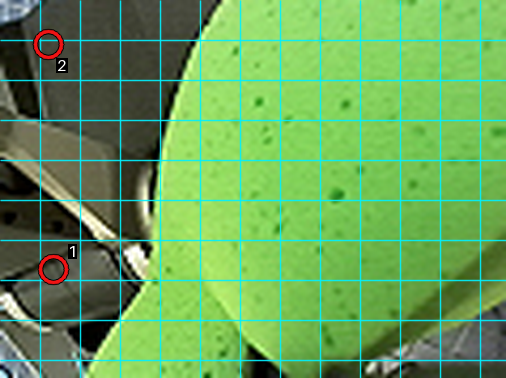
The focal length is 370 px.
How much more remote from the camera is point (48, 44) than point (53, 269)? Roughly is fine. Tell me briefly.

Depth-wise, point (48, 44) exceeds point (53, 269) by 15 cm.

